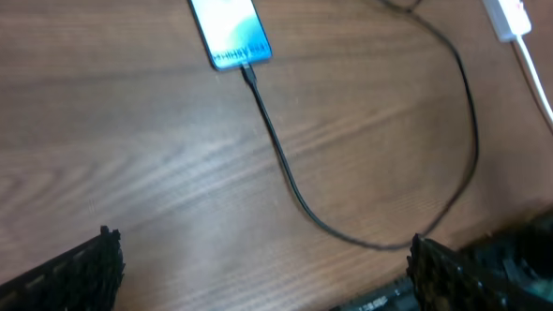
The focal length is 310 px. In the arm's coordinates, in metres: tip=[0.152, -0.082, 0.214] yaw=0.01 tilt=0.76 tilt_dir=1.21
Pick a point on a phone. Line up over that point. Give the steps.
Phone: at (237, 45)
Spot straight below the gripper: (193, 227)
Gap right in the picture ≈ 0.036 m
Gap up in the picture ≈ 0.206 m
Picture right, in the arm's axes = (cos(yaw), sin(yaw)) = (cos(0.01), sin(0.01)) = (1.000, 0.010)
Picture up, in the arm's axes = (-sin(yaw), cos(yaw)) = (-0.010, 1.000)
Move = gap right × picture right + gap up × picture up = 0.036 × (1.000, 0.010) + 0.206 × (-0.010, 1.000) = (0.034, 0.206) m
New position = tip + move = (0.152, -0.082) + (0.034, 0.206) = (0.186, 0.124) m
Length of the move = √(0.034² + 0.206²) = 0.209 m
Lined up before the move (within 0.02 m)? 0.209 ≥ 0.02, so no
